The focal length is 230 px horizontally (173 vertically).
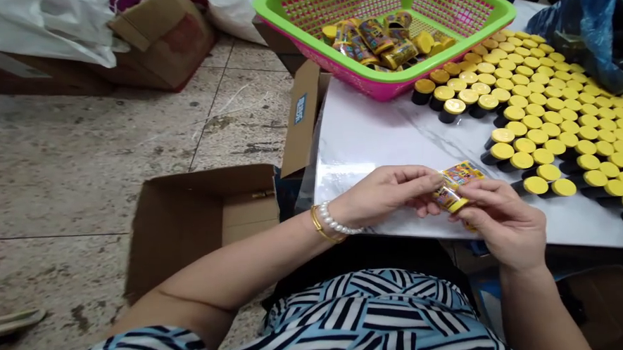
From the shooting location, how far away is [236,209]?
1138 millimetres

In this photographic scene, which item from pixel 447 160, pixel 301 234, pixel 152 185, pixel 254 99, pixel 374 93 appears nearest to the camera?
pixel 301 234

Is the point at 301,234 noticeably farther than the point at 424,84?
No

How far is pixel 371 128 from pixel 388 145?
45 mm

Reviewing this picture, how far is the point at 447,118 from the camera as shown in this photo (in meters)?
0.313

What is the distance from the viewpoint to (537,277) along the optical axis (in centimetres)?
17.2

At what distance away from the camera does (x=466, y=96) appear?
0.280 m

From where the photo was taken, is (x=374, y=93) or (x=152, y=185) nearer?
(x=374, y=93)

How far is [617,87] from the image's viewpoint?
0.213 metres

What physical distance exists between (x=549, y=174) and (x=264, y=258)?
0.374 meters

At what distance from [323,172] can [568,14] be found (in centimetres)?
56.2

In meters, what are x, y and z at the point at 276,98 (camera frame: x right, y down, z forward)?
(-0.161, -0.515, 1.301)

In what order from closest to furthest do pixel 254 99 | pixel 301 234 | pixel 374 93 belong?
pixel 301 234
pixel 374 93
pixel 254 99

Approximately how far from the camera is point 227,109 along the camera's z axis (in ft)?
4.446

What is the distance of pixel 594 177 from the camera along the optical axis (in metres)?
0.198

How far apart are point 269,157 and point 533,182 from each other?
3.560ft

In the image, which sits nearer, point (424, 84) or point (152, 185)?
point (424, 84)

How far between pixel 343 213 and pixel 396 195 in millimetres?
58

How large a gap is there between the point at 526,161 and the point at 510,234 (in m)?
0.150

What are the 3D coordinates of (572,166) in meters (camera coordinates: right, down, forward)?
(0.399, -0.015, 0.238)

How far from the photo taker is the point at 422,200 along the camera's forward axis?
0.240m

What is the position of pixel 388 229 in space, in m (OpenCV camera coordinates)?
(0.094, 0.094, 0.284)

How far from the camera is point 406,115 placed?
0.338m
